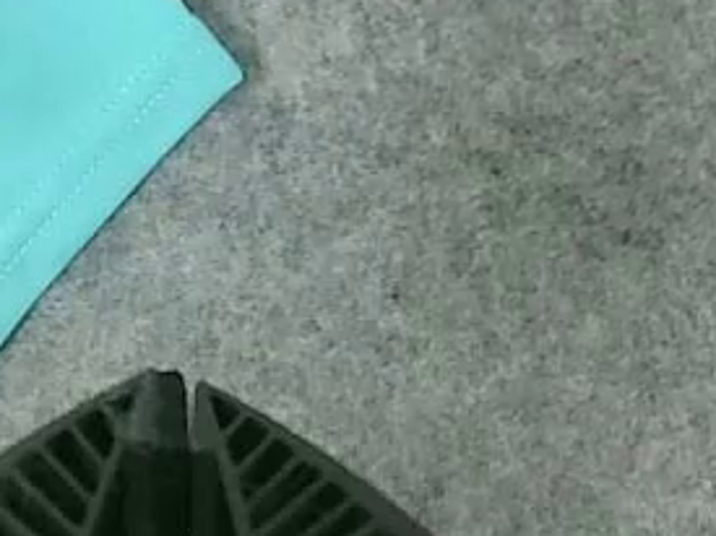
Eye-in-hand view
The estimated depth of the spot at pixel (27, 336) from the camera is 26 cm.
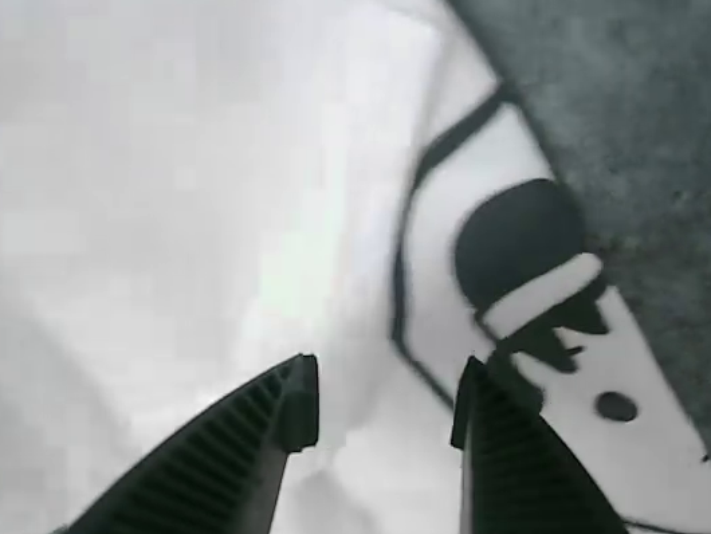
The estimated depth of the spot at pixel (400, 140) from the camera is 13 cm.
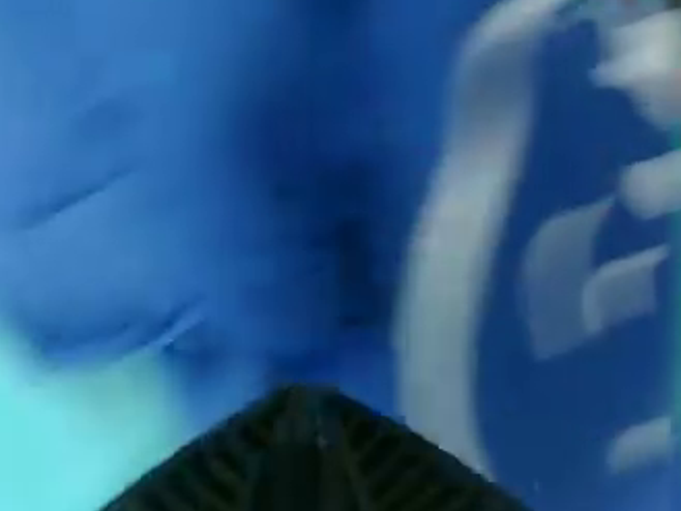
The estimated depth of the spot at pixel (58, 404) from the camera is 20 cm.
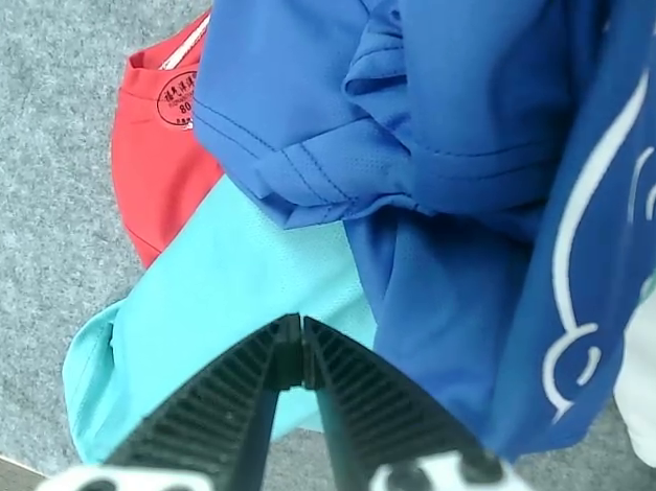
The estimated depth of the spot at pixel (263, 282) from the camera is 19 cm.
